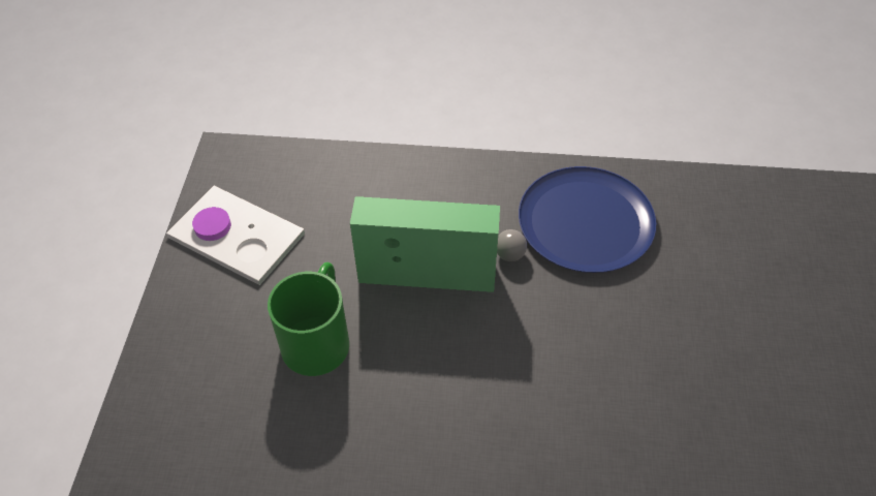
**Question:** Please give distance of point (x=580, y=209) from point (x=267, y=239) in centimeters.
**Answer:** 40.5 centimeters

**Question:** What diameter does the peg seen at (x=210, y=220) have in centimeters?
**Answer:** 4.7 centimeters

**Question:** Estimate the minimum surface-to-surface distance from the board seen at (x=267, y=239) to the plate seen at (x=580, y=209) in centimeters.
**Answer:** 27.5 centimeters

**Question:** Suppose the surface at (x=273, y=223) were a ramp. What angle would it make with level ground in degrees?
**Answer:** 0°

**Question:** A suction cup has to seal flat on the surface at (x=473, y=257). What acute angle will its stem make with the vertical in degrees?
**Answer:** 90°

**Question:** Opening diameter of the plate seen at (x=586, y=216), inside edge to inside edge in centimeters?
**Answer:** 17.2 centimeters

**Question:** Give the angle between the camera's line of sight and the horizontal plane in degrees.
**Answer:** 52°

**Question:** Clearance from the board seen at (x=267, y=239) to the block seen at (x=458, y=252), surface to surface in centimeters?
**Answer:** 8.5 centimeters

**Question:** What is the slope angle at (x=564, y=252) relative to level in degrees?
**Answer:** 0°

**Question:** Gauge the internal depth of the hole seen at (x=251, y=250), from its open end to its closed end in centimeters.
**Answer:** 0.6 centimeters

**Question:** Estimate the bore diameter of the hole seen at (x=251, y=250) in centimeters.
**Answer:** 3.8 centimeters

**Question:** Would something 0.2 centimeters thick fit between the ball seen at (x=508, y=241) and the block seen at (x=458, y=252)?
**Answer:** Yes

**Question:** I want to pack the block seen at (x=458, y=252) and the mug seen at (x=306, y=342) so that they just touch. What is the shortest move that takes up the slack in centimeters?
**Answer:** 2.9 centimeters

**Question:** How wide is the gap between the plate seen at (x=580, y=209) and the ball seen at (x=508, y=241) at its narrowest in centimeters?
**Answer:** 0.6 centimeters

